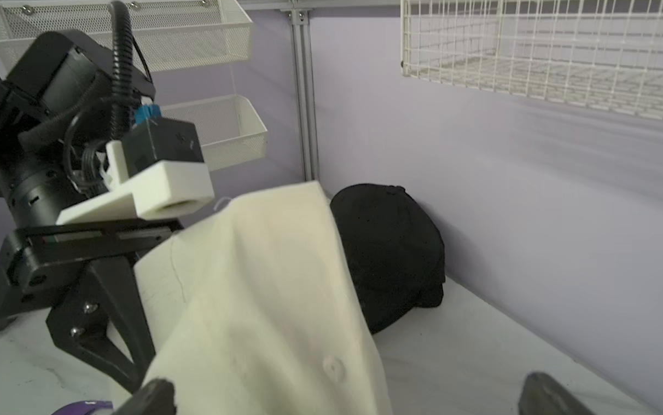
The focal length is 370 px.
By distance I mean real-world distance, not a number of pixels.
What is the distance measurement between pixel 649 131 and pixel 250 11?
2.227 ft

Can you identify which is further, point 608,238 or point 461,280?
point 461,280

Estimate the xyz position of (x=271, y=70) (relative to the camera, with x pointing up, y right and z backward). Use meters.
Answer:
(0.281, -0.130, -0.794)

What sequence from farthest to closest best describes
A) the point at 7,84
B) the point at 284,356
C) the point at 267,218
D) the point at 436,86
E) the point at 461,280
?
the point at 461,280 → the point at 436,86 → the point at 7,84 → the point at 267,218 → the point at 284,356

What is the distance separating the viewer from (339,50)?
70.5cm

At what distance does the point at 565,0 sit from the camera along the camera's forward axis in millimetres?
337

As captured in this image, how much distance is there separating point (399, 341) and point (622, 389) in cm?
25.5

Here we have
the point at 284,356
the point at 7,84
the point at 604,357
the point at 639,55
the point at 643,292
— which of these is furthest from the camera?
the point at 604,357

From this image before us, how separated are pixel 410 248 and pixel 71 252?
1.191ft

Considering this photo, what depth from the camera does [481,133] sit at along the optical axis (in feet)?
1.61

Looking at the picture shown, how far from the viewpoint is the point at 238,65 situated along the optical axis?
0.75 metres

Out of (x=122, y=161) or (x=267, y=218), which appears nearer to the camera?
(x=267, y=218)

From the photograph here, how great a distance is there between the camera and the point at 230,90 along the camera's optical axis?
743 millimetres

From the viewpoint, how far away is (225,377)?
14.1cm

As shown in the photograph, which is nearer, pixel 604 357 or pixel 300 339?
pixel 300 339

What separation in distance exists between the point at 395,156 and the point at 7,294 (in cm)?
55.3

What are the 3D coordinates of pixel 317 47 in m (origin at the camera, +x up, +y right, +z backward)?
(0.318, -0.028, -0.768)

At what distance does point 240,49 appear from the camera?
23.82 inches

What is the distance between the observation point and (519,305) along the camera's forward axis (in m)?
0.52

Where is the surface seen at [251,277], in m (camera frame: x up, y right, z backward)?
(-0.028, -0.034, -0.164)

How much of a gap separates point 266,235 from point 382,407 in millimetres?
84

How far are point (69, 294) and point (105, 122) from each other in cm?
10.0

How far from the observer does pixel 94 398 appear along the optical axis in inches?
17.66
